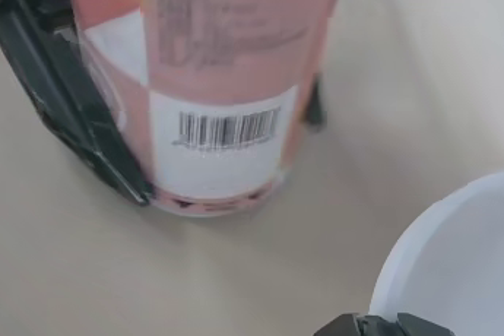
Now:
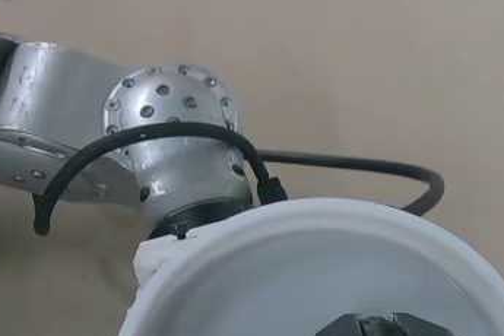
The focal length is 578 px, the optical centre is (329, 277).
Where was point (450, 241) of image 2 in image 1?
moved
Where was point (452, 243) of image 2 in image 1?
moved
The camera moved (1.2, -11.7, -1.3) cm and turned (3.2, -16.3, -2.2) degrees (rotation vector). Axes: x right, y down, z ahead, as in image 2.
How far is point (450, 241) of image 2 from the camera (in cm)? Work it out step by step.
Match in image 1: it moved, so can't triangulate
Depth by eye ~ 8.9 cm
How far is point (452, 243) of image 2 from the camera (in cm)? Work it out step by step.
Match in image 1: it moved, so can't triangulate
Depth by eye ~ 8.9 cm
